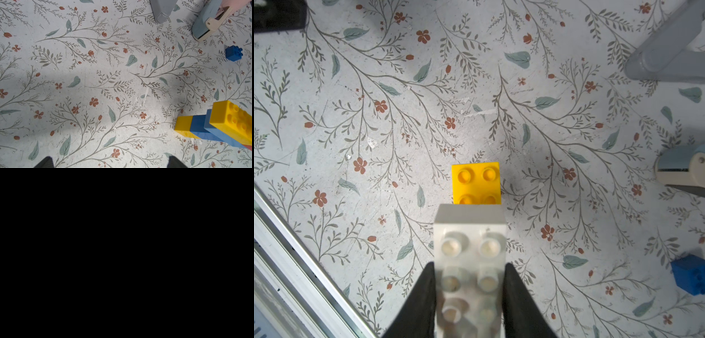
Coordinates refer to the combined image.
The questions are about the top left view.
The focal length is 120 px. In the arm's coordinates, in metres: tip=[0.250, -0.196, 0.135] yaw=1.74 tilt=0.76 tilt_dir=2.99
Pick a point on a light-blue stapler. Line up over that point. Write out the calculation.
Light-blue stapler: pixel (206, 23)
Spot straight below the gripper: (89, 143)
Gap right in the picture ~ 0.276 m
Gap up in the picture ~ 0.260 m
Picture right, in the arm's axes = (cos(yaw), sin(yaw)) = (cos(1.74), sin(1.74)) = (-0.168, 0.986)
Picture up, in the arm's axes = (-sin(yaw), cos(yaw)) = (-0.986, -0.168)
Move = gap right * picture right + gap up * picture up = 0.276 * (-0.168, 0.986) + 0.260 * (-0.986, -0.168) = (-0.303, 0.228) m
New position = tip + move = (0.250, -0.196) + (-0.303, 0.228) = (-0.053, 0.032) m
Length of the move = sqrt((-0.303)**2 + 0.228**2) = 0.379 m
Lined up already (within 0.02 m)? 0.379 >= 0.02, so no
